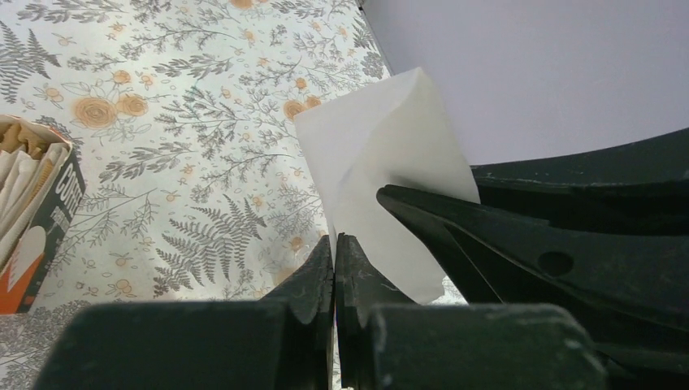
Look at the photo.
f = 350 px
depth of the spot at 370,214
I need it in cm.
~15.6 cm.
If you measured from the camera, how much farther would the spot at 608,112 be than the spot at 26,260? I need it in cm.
~24.6 cm.
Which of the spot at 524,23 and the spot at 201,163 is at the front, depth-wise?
The spot at 201,163.
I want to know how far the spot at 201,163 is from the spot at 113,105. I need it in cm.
~11.9 cm.
